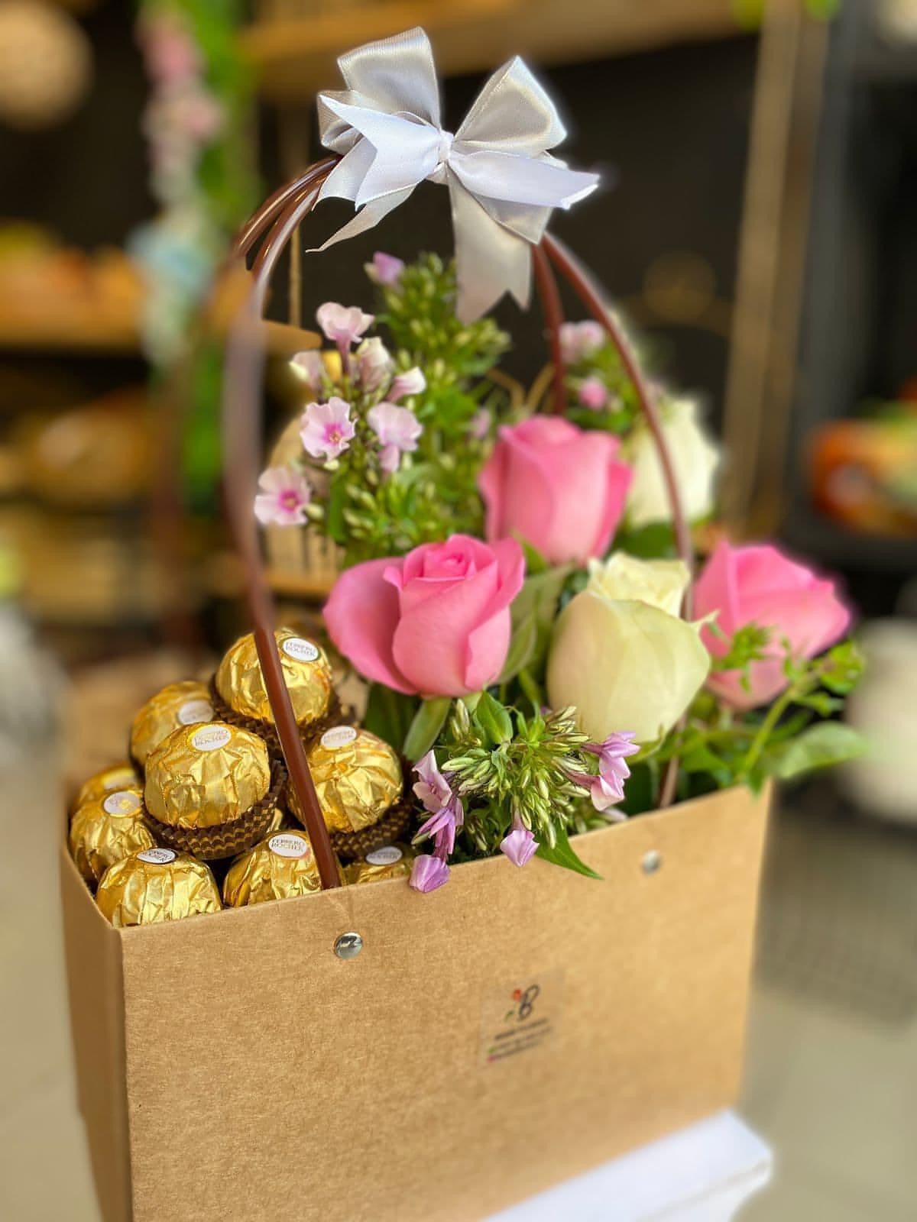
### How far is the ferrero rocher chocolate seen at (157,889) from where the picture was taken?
36.8 cm.

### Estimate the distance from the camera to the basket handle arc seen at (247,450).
34.6 cm.

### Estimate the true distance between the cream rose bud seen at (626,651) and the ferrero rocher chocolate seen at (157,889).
13.9 cm.

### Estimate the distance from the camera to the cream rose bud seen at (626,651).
39.3 cm.

